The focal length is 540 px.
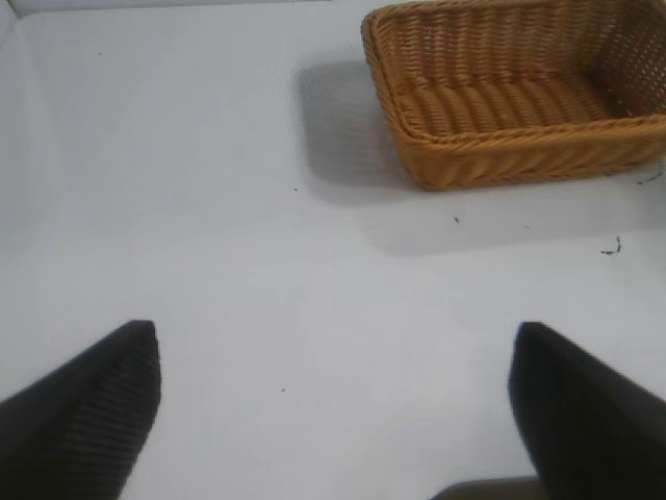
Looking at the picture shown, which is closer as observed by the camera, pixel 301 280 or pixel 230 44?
pixel 301 280

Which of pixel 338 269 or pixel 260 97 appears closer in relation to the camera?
pixel 338 269

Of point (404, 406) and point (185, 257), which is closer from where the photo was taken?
point (404, 406)

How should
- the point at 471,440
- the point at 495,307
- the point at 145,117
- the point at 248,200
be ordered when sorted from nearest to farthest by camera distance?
the point at 471,440 < the point at 495,307 < the point at 248,200 < the point at 145,117

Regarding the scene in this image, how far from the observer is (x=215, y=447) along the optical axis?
326 mm

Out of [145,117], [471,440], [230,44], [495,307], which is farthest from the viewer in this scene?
[230,44]

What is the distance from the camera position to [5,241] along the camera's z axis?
16.69 inches

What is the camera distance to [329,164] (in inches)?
18.55

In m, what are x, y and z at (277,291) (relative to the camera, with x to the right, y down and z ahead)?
(-0.045, 0.040, 0.392)

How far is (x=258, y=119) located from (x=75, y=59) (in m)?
0.220

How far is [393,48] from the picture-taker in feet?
1.616

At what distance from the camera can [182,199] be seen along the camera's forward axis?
1.467 feet

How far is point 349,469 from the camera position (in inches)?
12.50

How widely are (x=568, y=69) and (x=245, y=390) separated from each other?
0.430 m

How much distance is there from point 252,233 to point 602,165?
28.8 centimetres

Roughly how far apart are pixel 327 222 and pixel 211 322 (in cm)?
11.9

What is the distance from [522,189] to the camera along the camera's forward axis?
0.450 metres

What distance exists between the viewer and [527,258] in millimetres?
408

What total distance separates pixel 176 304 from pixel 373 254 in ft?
0.488

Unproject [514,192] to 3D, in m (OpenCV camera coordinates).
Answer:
(0.145, -0.036, 0.447)

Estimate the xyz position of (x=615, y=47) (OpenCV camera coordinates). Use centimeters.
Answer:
(25.8, -17.6, 50.6)

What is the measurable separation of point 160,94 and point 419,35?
256 millimetres

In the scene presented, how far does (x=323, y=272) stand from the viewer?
0.401 m
